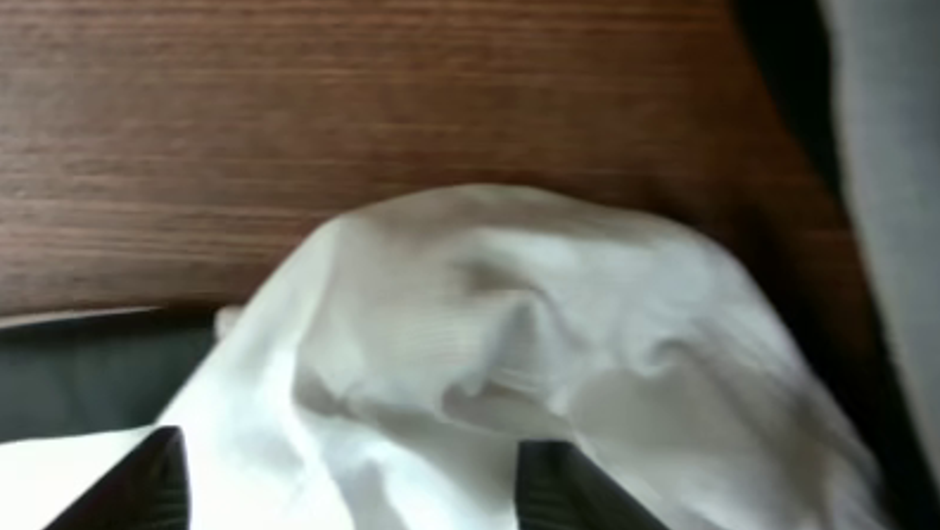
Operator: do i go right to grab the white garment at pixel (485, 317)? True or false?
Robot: True
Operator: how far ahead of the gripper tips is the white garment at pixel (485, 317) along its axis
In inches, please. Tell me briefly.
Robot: Approx. 1.1 inches.
